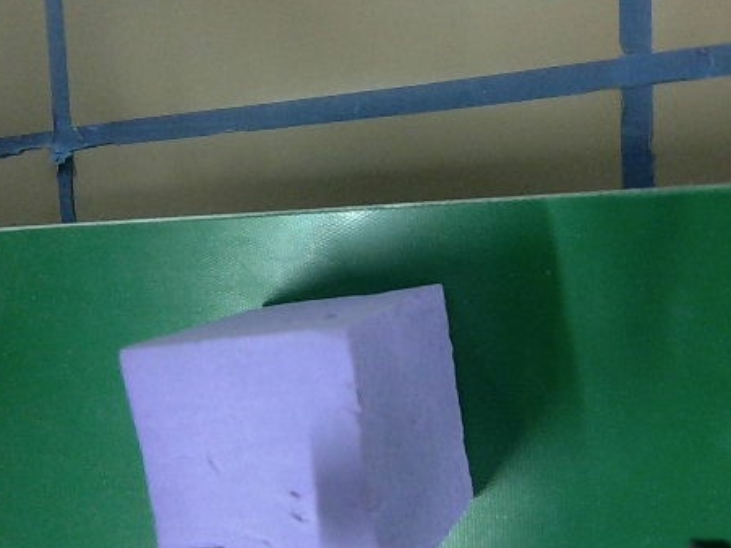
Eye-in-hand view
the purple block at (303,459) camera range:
16cm.
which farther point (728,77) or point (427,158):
Point (427,158).
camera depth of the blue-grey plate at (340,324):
Not in view.
